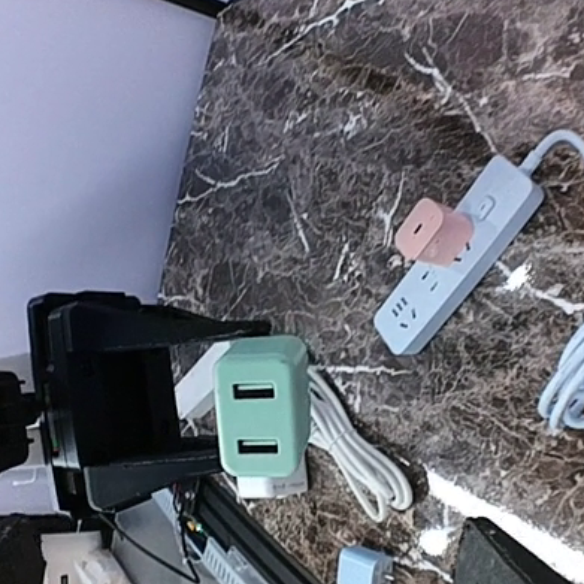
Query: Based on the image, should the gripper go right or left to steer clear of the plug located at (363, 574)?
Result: left
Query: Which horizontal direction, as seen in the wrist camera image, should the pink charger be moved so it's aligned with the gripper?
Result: left
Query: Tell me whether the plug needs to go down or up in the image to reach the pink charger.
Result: up
